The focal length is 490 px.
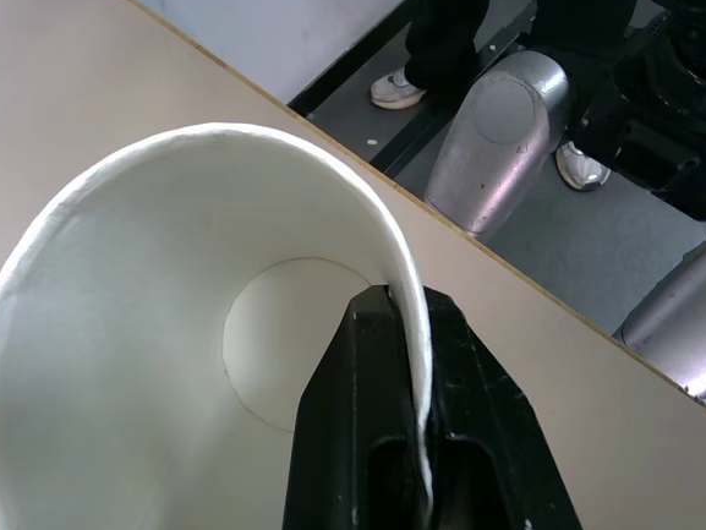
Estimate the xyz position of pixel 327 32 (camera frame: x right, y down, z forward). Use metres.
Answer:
(-0.052, -0.467, 0.960)

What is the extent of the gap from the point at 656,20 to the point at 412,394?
342mm

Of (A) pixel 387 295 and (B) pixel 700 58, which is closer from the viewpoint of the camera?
(A) pixel 387 295

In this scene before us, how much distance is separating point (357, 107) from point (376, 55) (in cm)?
13.9

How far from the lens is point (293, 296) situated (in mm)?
132

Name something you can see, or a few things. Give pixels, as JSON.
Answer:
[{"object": "grey floor", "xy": [585, 229]}]

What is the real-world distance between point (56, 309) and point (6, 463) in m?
0.025

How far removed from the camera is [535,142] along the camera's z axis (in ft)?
1.179

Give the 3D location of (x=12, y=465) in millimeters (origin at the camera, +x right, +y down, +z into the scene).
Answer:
(-53, 31, 72)

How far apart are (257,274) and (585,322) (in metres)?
0.179

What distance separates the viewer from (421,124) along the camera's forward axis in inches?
39.82

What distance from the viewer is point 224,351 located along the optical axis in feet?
0.437

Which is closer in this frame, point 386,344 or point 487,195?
point 386,344

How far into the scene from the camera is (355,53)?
3.433 feet

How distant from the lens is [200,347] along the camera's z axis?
125 millimetres

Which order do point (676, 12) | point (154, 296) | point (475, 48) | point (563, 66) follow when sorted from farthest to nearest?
point (475, 48), point (563, 66), point (676, 12), point (154, 296)

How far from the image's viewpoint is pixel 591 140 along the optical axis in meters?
0.344

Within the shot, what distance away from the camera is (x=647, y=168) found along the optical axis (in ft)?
1.067
